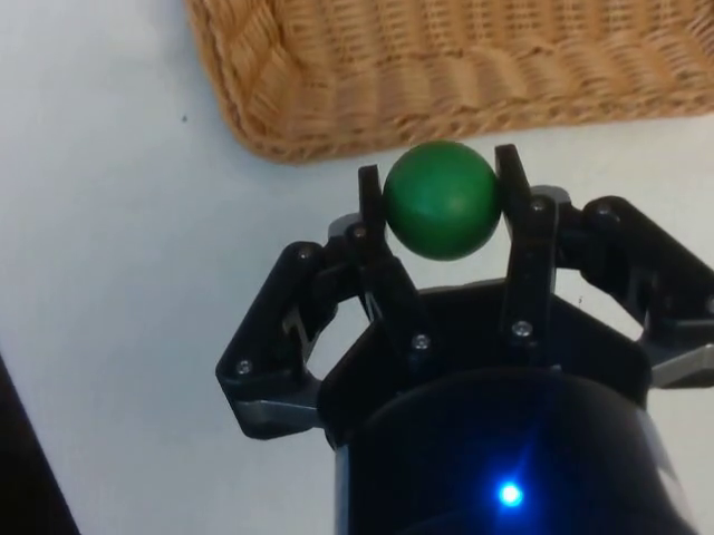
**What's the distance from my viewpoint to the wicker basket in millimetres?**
378mm

